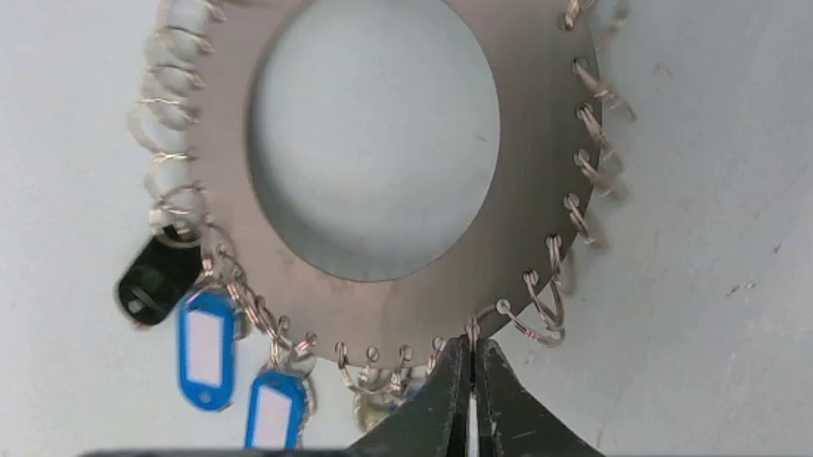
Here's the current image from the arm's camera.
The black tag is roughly 22 mm across.
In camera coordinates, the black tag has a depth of 212 mm.
